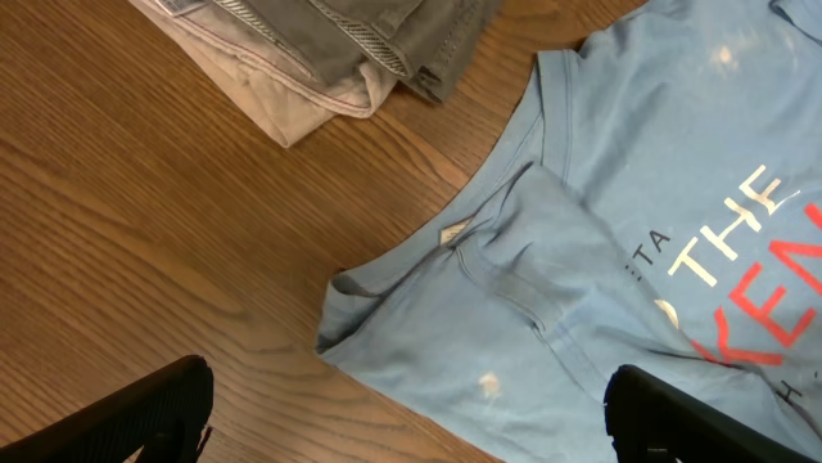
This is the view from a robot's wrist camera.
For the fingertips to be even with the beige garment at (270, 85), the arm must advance 7.5 in.
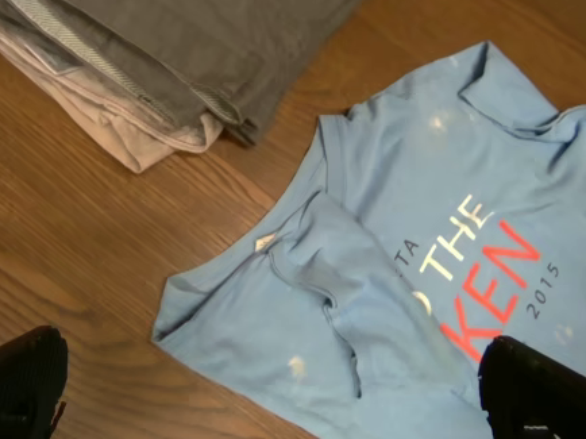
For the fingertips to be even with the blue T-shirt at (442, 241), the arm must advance 11.2 in.
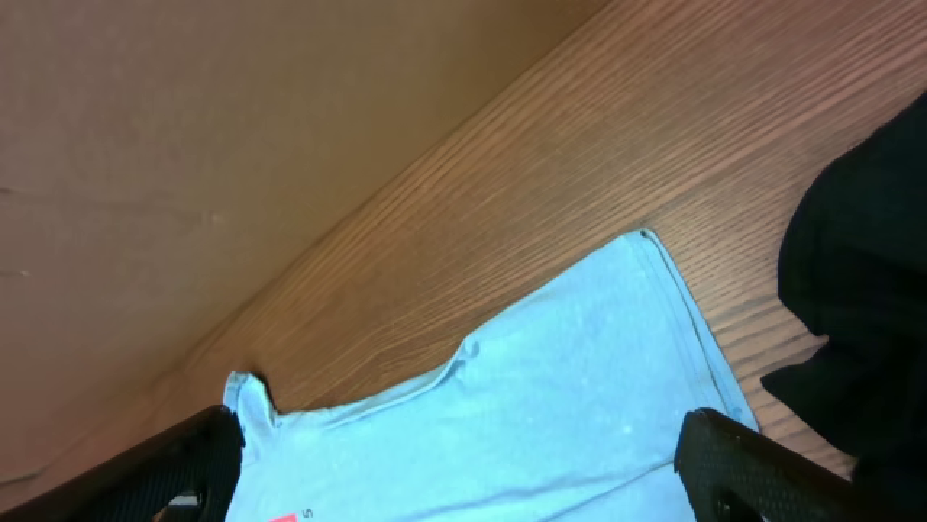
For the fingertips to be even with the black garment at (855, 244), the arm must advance 7.0 in.
